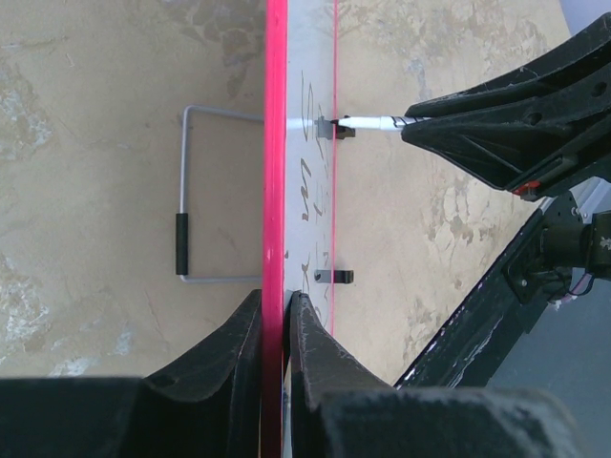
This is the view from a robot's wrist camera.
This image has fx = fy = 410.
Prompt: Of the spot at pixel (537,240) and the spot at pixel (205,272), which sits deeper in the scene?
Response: the spot at pixel (537,240)

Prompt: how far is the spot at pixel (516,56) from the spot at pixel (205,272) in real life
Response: 0.543 m

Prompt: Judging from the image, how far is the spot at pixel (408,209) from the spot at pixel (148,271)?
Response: 0.300 m

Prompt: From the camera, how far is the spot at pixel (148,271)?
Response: 0.341 m

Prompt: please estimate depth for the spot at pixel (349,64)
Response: 0.448 m

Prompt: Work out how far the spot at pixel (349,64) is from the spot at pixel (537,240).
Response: 0.382 m

